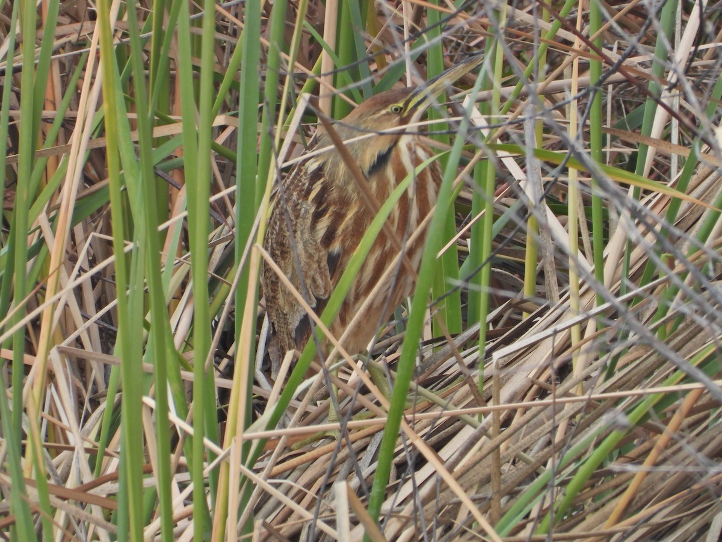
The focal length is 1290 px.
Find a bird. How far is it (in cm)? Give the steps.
Location: (347, 214)
Opposite edges: (278, 360), (468, 58)
Size in pixels = sqrt((468 - 278)**2 + (360 - 58)**2) = 357 px
Physical size ~ 33.0 cm
Depth = focal length * physical size / size in pixels = 1290 * 33.0 / 357 = 119.2 cm
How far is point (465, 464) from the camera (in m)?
0.89
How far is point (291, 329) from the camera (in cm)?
127.3
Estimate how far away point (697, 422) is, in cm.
87.3
